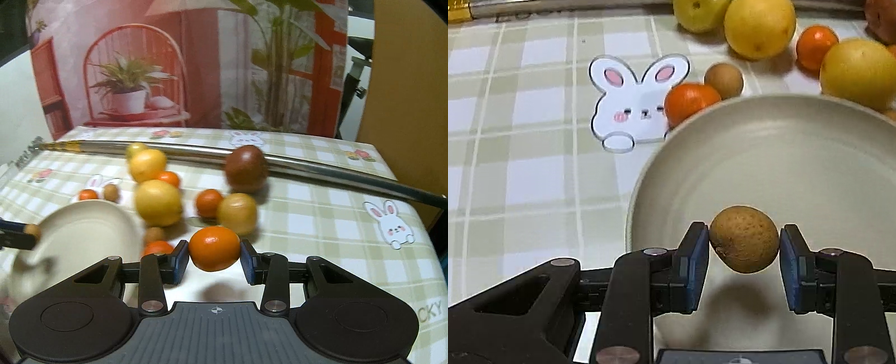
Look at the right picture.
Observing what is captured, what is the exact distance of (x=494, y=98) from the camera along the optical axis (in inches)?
10.80

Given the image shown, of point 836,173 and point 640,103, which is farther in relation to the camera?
point 640,103

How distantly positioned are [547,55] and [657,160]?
152 millimetres

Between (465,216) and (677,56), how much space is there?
0.628ft

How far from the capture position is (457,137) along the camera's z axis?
250 mm

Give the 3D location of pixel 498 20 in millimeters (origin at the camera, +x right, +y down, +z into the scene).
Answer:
(-158, -136, 332)

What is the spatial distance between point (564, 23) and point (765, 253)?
0.27m

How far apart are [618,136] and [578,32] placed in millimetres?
121

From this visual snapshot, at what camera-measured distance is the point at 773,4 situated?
0.28m

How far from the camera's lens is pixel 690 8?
0.31 meters

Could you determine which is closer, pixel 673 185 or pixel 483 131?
pixel 673 185

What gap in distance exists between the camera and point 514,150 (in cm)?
24.8

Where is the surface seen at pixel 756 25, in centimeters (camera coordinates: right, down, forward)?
(5.8, -11.1, 28.0)

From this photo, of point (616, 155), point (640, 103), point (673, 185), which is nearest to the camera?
point (673, 185)

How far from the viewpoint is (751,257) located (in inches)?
5.85

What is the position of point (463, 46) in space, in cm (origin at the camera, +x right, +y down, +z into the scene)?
(-17.7, -10.5, 30.8)

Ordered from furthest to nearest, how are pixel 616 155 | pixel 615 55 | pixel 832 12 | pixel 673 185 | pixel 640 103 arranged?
pixel 832 12 > pixel 615 55 > pixel 640 103 > pixel 616 155 > pixel 673 185

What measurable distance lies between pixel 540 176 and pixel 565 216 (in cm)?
3.2

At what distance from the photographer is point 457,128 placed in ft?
0.84

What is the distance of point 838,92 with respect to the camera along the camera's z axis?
0.847 ft

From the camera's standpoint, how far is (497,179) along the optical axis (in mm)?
234

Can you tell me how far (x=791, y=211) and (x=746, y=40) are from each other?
5.31 inches

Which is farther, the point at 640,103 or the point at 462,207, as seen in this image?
the point at 640,103
